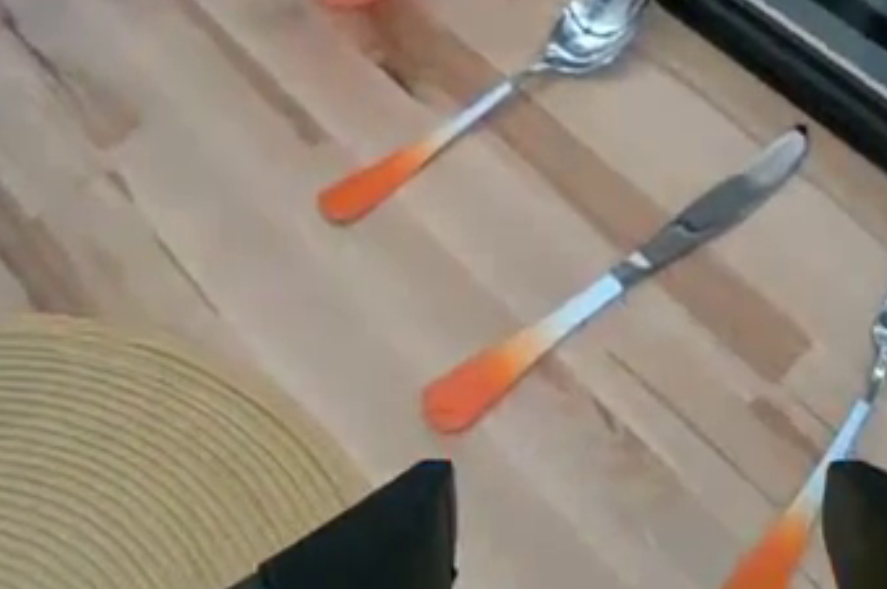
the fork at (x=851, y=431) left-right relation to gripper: right
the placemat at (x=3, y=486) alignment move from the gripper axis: 0.231 m to the left, 0.106 m down
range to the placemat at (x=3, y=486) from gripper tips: 0.319 m
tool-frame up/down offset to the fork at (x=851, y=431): 0.094 m down
